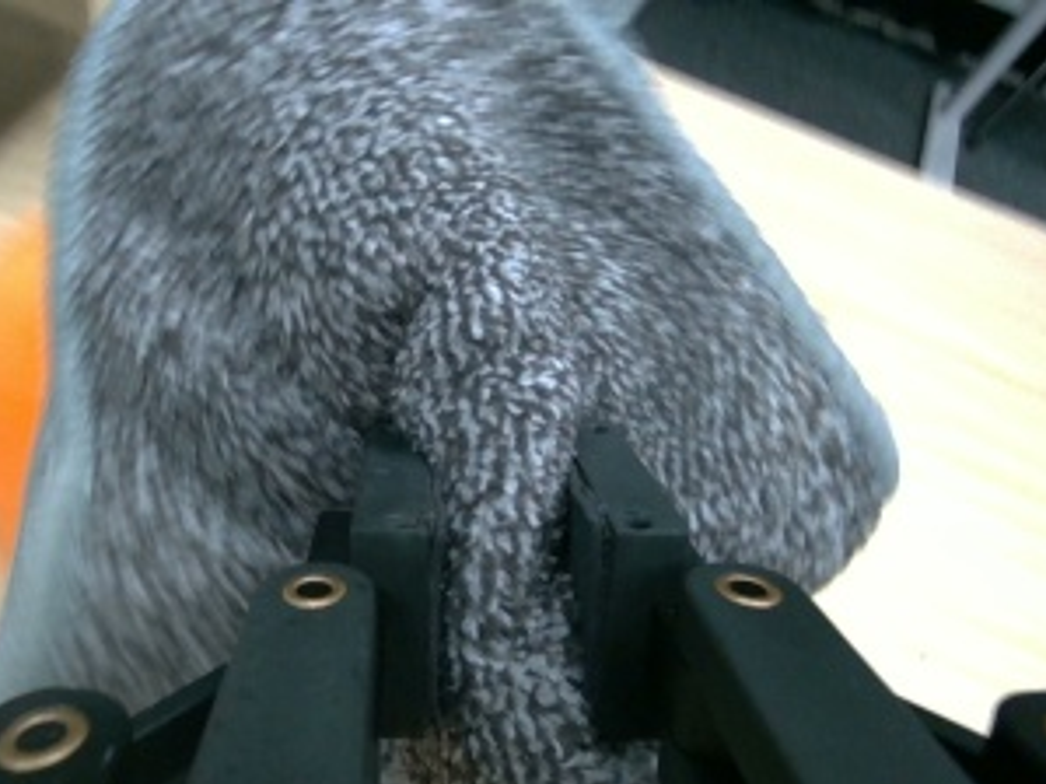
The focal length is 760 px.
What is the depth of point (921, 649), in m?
0.24
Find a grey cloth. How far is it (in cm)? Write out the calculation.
Location: (449, 264)
Edge pixels: (54, 358), (892, 479)
Span in the image = sqrt((892 - 54)^2 + (479 - 358)^2) = 847 px
Actual span: about 10.9 cm
Distance = focal length * actual span / span in the image = 760 * 10.9 / 847 = 9.8 cm
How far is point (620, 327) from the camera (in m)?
0.09
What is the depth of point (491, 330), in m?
0.09
